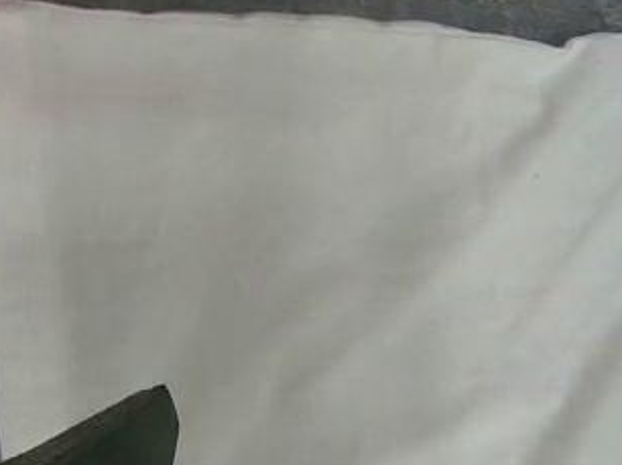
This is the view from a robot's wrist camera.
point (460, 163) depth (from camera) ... 0.343 metres
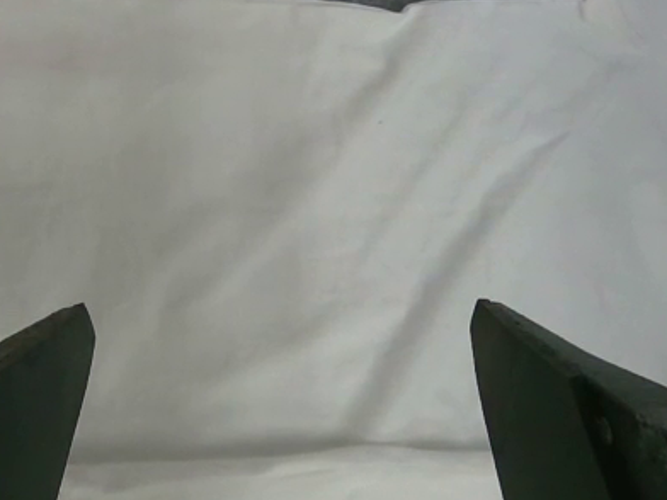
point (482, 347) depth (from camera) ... 0.145 metres
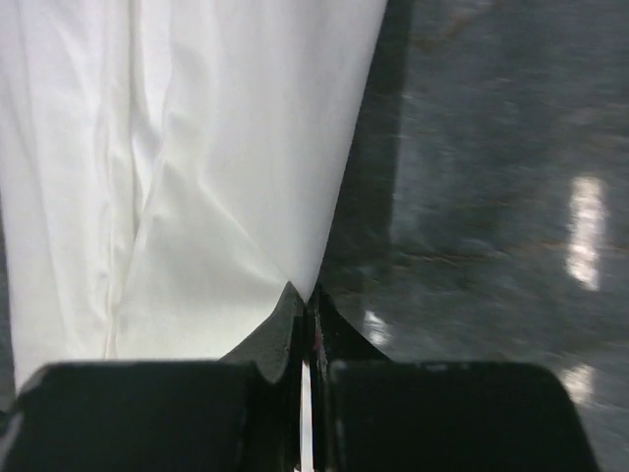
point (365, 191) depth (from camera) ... 0.146 metres
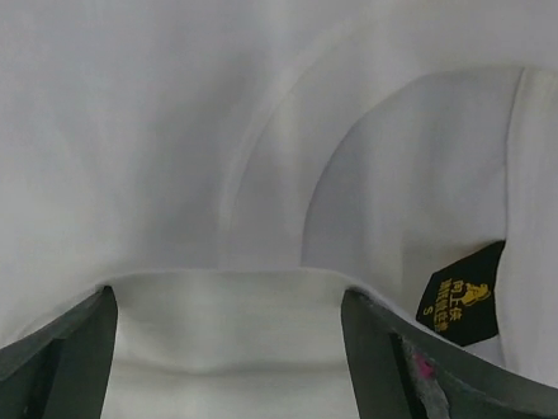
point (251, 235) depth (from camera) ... 0.166 metres
